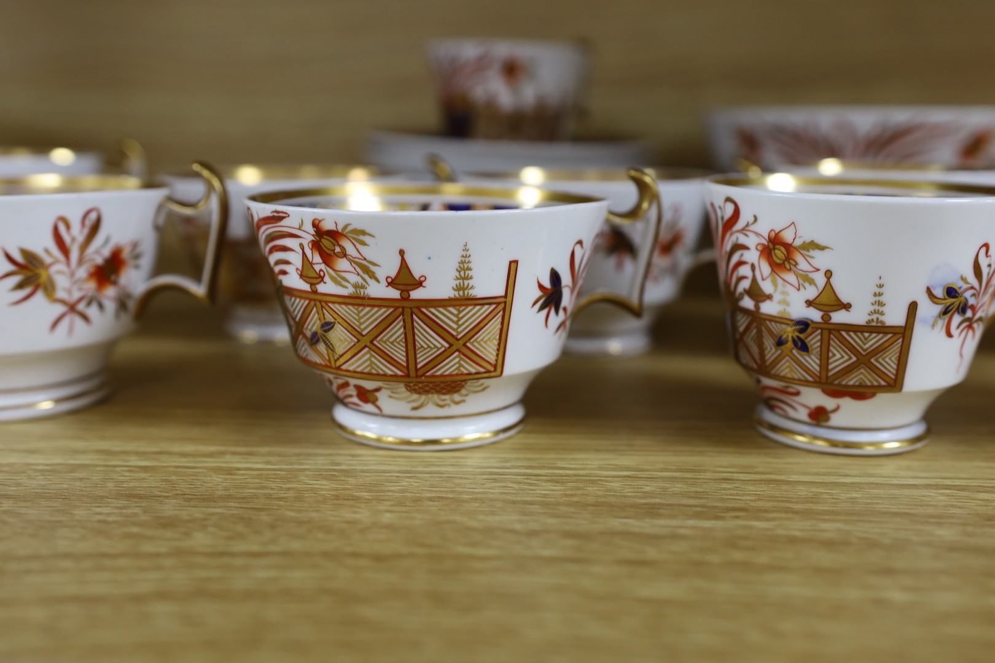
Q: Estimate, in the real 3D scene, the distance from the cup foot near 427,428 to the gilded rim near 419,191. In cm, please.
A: 8.1 centimetres
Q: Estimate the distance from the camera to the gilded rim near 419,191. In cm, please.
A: 42.1 centimetres
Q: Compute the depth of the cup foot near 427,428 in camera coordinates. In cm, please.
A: 37.7 centimetres
